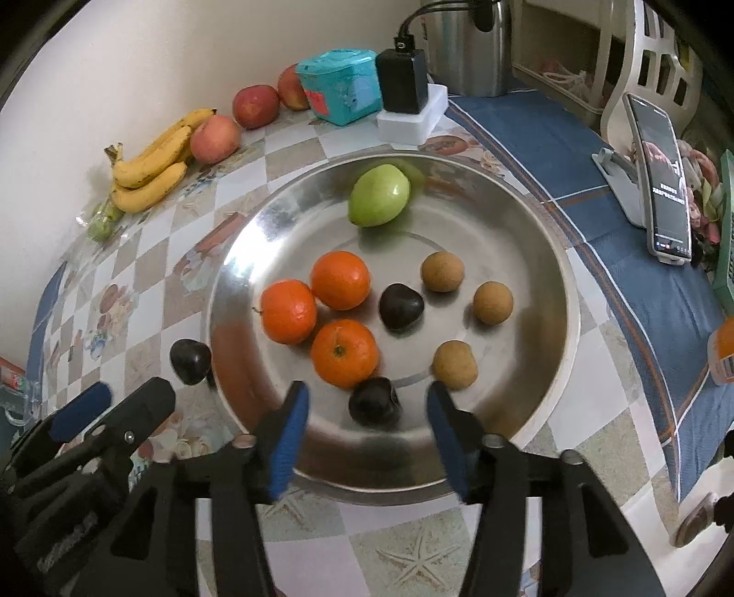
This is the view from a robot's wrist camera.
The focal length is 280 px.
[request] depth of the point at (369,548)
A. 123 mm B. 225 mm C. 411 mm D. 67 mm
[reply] A.
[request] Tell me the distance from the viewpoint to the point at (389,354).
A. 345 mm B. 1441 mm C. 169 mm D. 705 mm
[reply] C.
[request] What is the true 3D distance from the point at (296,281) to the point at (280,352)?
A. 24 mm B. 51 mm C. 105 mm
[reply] B.
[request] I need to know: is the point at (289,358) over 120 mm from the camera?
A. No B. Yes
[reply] B.
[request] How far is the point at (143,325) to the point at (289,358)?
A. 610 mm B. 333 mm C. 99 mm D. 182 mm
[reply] D.
